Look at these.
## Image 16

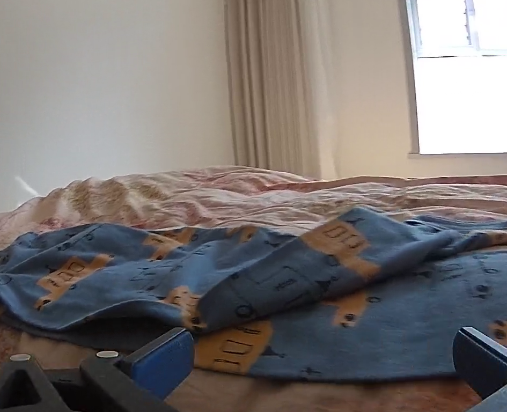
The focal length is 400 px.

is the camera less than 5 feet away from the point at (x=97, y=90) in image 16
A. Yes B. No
B
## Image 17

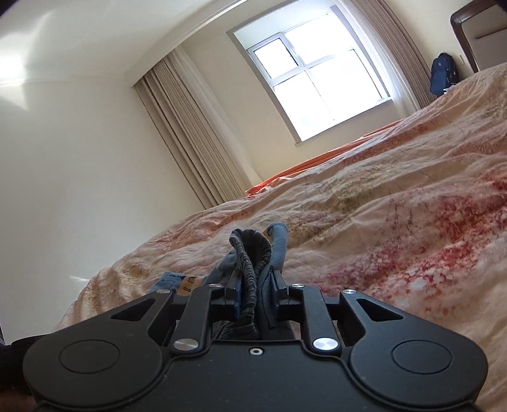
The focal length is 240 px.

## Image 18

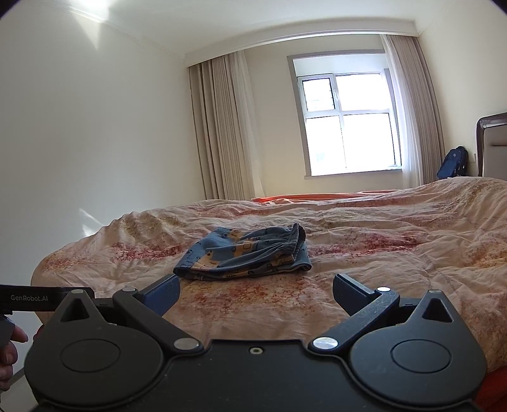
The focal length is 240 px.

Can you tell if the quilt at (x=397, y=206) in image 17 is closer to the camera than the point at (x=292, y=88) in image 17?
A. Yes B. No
A
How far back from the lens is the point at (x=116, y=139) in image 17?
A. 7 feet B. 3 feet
A
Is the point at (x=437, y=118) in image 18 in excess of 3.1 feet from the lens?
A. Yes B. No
A
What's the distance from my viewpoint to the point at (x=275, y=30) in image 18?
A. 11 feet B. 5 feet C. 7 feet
C
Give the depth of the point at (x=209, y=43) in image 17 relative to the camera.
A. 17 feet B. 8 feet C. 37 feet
B
